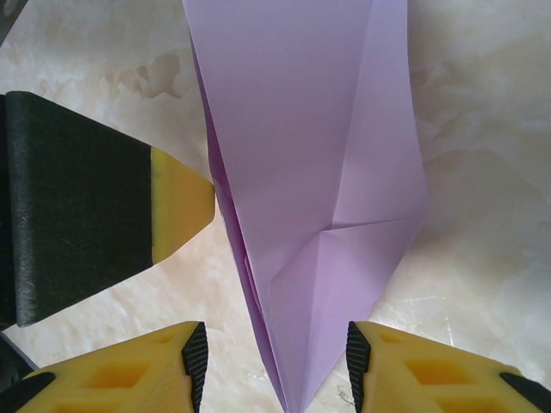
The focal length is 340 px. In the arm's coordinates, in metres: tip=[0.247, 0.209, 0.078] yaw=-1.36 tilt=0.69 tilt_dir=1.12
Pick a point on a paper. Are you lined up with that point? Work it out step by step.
Paper: pixel (316, 167)
Spot straight below the gripper: (358, 284)
Gap right in the image ≈ -0.015 m
Gap up in the image ≈ 0.051 m
Image right, in the arm's axes = (cos(yaw), sin(yaw)) = (cos(-1.36), sin(-1.36)) = (0.209, -0.978)
Image up, in the arm's axes = (-sin(yaw), cos(yaw)) = (0.978, 0.209)
Move = gap right × image right + gap up × image up = -0.015 × (0.209, -0.978) + 0.051 × (0.978, 0.209) = (0.047, 0.025) m
Target = tip + move = (0.247, 0.209) + (0.047, 0.025) = (0.294, 0.234) m
Distance to move = √(0.047² + 0.025²) = 0.053 m
Lined up (within 0.02 m)? 0.053 ≥ 0.02, so no
